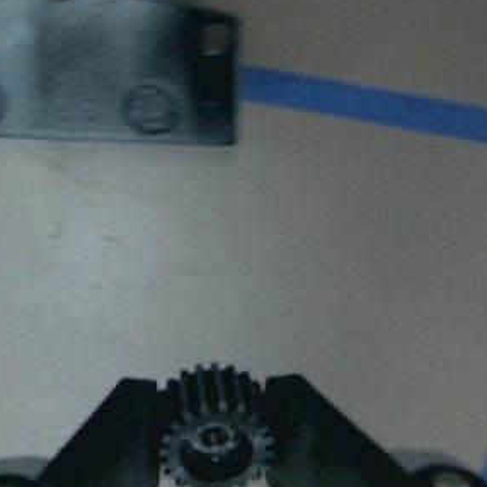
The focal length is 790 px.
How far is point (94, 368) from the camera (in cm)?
24.3
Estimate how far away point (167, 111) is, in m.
0.200
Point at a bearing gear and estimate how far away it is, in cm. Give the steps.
Location: (217, 445)
Opposite edges: (171, 429), (268, 429)
Apparent size = 268 - 171 = 97 px
Real size ~ 1.7 cm
Depth = focal length * real size / apparent size = 790 * 1.7 / 97 = 13.8 cm
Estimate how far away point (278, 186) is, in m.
0.219
